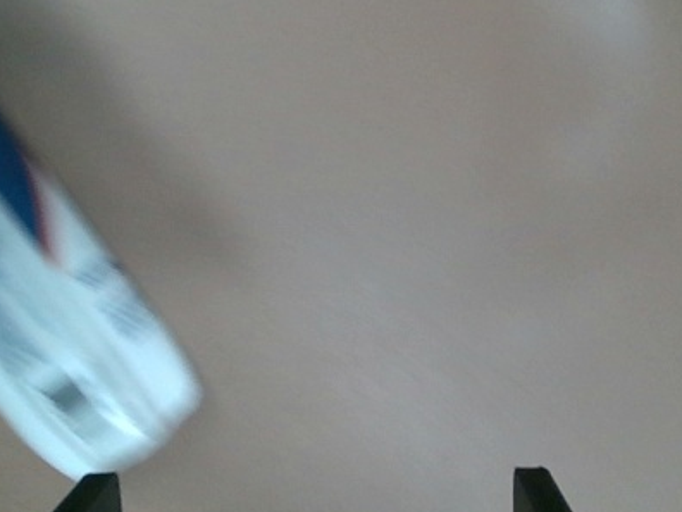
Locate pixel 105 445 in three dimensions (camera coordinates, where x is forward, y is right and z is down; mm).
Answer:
(292, -101, 82)

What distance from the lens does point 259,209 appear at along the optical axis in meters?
0.34

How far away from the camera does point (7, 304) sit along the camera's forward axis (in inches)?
10.72

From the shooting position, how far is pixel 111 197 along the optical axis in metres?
0.33

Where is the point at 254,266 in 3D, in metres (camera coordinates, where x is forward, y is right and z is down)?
(0.348, -0.045, 0.005)

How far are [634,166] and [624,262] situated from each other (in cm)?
5.8

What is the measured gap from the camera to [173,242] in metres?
0.34

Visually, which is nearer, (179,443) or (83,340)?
(83,340)

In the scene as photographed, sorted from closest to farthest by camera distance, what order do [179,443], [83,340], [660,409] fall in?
[83,340] → [179,443] → [660,409]

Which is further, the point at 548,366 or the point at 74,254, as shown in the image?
the point at 548,366

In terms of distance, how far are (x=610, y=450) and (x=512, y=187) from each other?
17.5cm

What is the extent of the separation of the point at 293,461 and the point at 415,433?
0.07 metres

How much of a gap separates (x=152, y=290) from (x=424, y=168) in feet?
0.51

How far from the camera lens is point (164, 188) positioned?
33.3cm

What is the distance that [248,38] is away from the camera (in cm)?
33.3

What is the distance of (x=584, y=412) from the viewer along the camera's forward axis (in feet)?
1.31

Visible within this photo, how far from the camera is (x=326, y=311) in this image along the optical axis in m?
0.36

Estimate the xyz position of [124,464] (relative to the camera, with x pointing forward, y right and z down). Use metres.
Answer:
(0.342, -0.109, 0.105)

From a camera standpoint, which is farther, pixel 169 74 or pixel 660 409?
pixel 660 409

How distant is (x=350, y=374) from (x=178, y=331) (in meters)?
0.09

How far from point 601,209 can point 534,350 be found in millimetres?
92

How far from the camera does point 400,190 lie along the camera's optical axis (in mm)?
360

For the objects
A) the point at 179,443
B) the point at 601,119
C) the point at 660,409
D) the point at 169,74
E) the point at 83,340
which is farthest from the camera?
the point at 660,409
